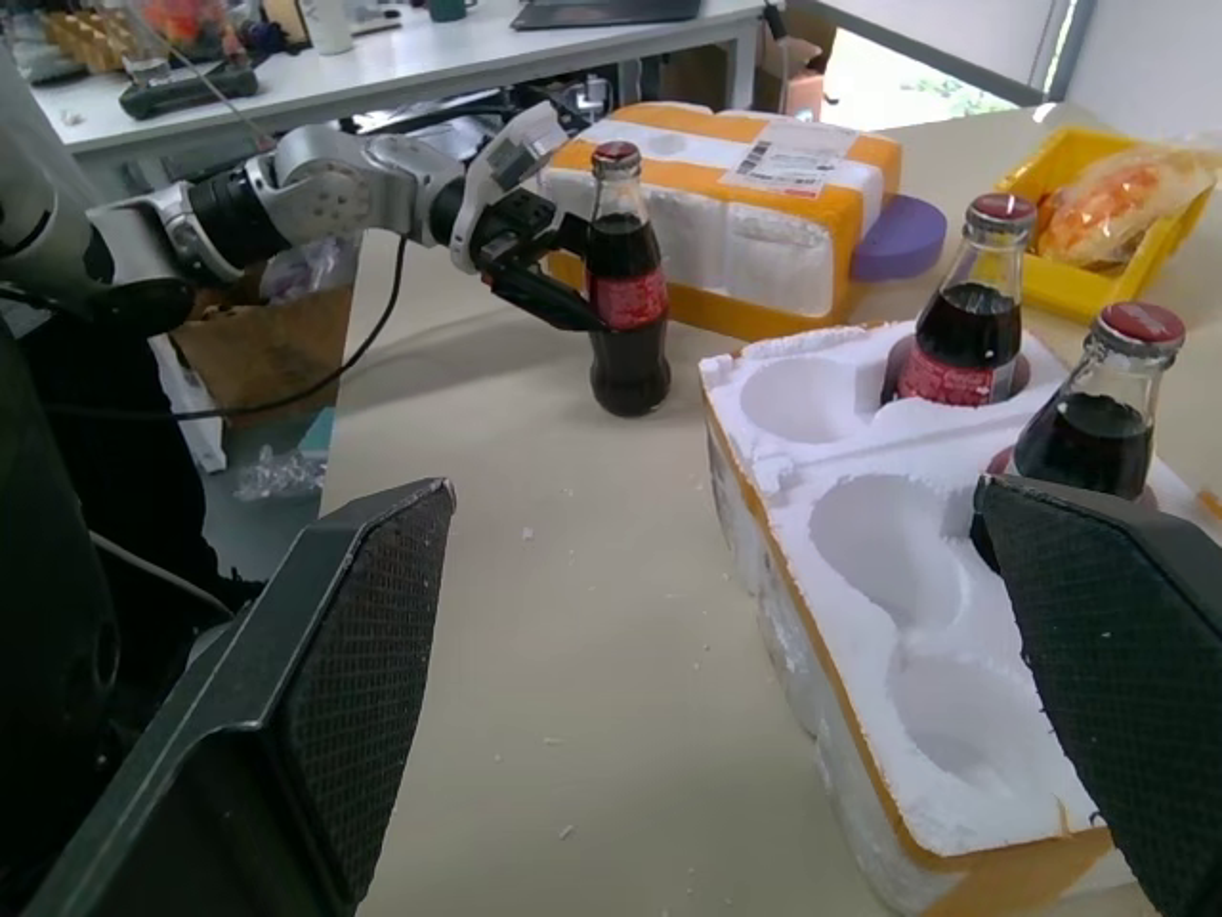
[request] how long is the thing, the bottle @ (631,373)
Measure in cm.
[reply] 17.4 centimetres.
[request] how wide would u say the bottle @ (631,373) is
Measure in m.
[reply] 0.048 metres.
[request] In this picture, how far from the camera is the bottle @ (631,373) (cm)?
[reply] 49.8 centimetres.
